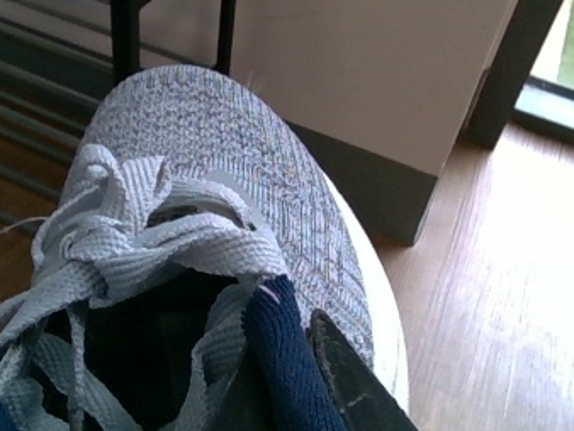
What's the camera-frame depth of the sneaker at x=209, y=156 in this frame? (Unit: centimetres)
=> Around 16.0 centimetres.
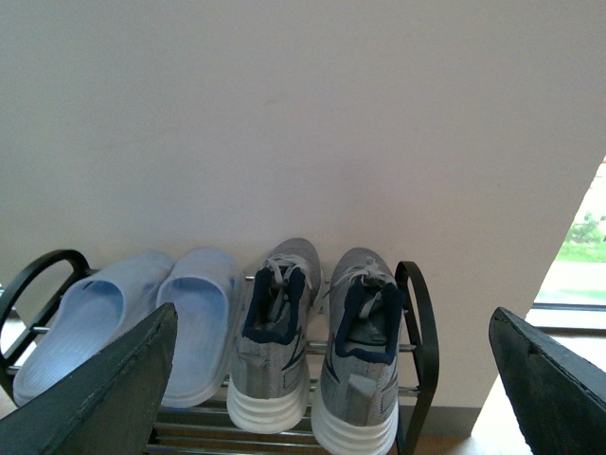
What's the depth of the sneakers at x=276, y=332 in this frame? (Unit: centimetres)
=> Around 34.3 centimetres.
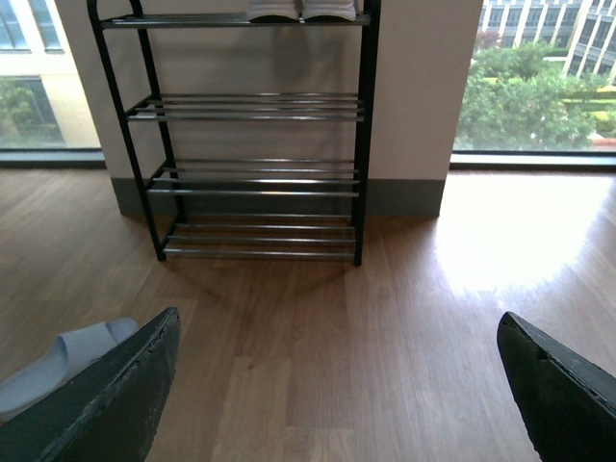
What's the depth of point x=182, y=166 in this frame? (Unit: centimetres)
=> Around 108.3 centimetres.
